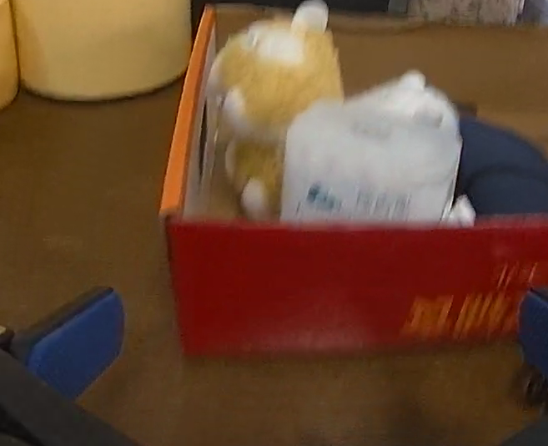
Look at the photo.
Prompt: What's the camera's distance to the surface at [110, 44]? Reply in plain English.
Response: The z-distance from the camera to the surface at [110, 44] is 40.8 centimeters.

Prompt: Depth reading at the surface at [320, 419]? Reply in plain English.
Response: The range from the camera to the surface at [320, 419] is 22.5 centimeters.

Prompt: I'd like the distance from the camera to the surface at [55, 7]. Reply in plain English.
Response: In camera coordinates, the surface at [55, 7] has a depth of 38.9 centimeters.

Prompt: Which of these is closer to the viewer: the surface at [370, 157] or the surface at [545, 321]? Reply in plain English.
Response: In the depth comparison of the surface at [370, 157] and the surface at [545, 321], the closer one is the surface at [545, 321].

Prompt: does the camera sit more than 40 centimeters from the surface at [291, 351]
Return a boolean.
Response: false

